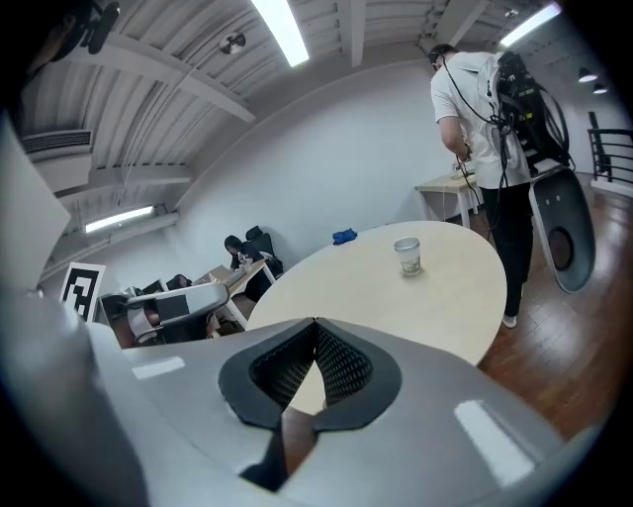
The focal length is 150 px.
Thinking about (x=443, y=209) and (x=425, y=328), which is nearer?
(x=425, y=328)

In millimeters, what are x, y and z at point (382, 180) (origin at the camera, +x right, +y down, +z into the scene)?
(776, -836, 1683)

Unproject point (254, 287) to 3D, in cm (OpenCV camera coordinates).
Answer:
(-82.9, 50.5, 177.5)

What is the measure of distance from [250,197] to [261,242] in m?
0.68

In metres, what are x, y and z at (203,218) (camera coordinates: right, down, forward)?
(-2.081, -0.529, 2.241)

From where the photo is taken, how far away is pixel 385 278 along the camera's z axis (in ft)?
1.41

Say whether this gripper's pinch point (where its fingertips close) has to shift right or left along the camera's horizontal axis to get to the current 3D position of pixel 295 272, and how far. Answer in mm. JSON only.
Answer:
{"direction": "left", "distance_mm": 131}

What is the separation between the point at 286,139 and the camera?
5.443ft

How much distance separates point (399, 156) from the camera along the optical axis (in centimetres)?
153.4

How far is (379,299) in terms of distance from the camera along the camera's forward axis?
365mm

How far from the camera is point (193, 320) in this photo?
0.365 feet

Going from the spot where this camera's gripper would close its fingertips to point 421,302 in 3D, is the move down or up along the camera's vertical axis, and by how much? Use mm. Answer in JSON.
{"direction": "down", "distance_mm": 71}

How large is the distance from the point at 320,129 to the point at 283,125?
0.51 m

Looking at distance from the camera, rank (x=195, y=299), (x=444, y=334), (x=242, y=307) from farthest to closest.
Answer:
(x=242, y=307) → (x=444, y=334) → (x=195, y=299)

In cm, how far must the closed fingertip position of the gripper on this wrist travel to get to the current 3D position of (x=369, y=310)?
29.4

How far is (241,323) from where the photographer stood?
3.549 feet

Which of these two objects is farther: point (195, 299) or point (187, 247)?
point (187, 247)

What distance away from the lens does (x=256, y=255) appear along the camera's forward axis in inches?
69.89

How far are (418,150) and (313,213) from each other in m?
1.60

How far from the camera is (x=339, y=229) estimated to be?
2.01 meters

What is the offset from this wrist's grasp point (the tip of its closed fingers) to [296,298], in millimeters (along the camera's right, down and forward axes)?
(-85, 144, 451)

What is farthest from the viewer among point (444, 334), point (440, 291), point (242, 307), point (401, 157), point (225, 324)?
point (242, 307)

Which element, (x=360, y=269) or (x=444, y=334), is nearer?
(x=444, y=334)

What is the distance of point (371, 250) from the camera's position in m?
0.66

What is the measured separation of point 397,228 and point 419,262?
417 mm

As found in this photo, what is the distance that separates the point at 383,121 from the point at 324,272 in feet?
6.39

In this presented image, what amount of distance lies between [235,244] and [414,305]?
1833mm
